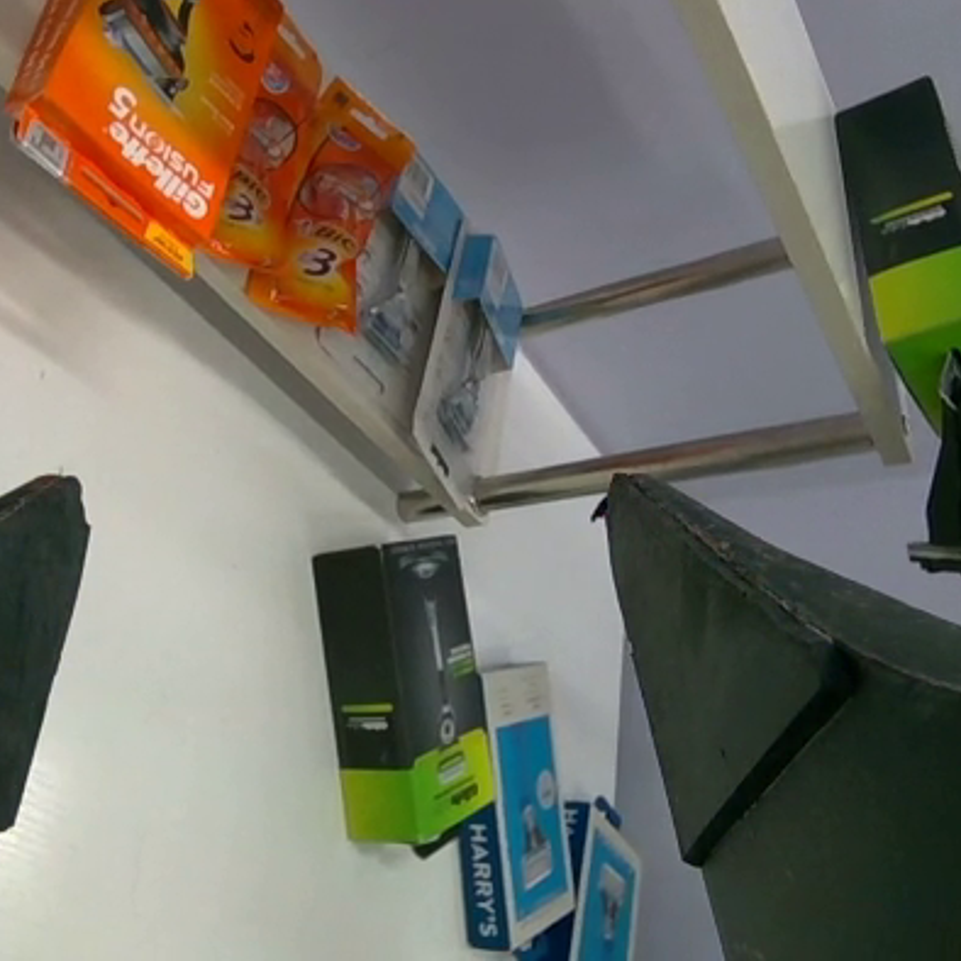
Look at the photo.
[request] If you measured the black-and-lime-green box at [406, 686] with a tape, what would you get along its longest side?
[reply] My estimate is 177 millimeters.
